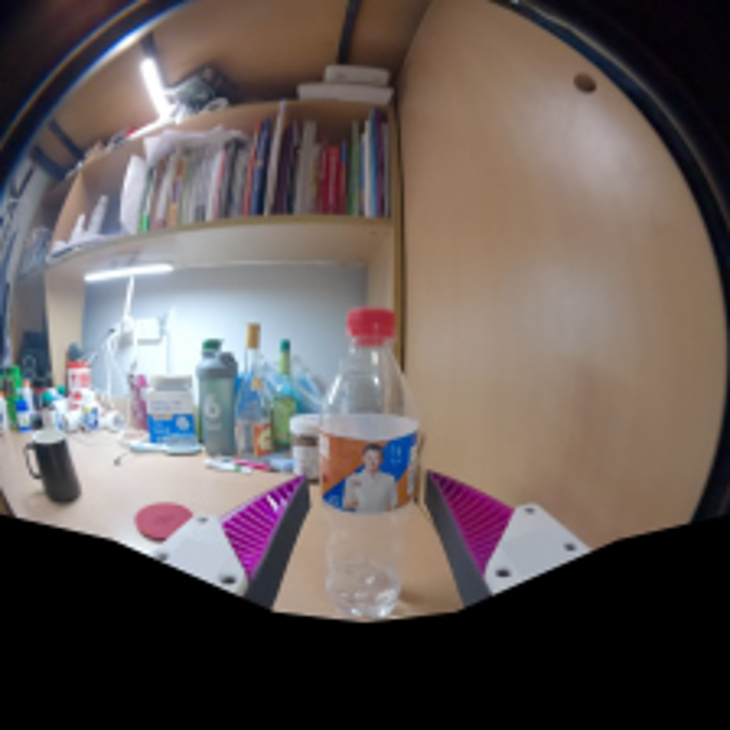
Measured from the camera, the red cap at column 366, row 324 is 175 mm away.
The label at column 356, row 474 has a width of 55 mm.
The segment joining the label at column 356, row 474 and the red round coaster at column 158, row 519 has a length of 321 mm.
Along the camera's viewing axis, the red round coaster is 250 mm out.
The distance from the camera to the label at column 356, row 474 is 152 mm.
